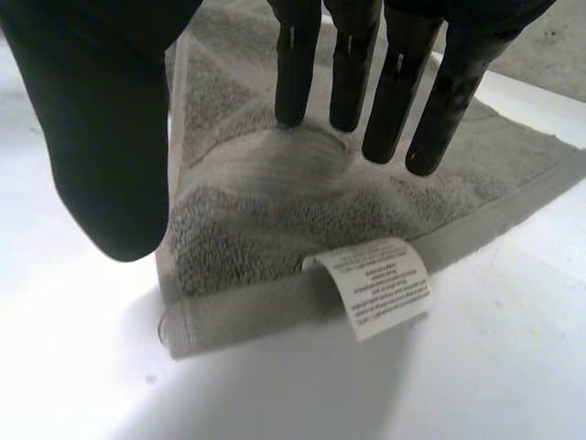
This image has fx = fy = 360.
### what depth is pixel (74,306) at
about 5.8 in

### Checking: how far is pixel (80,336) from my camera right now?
about 5.4 in

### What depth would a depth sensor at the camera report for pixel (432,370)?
about 5.9 in

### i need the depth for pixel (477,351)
about 6.3 in

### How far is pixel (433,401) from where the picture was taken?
about 5.6 in

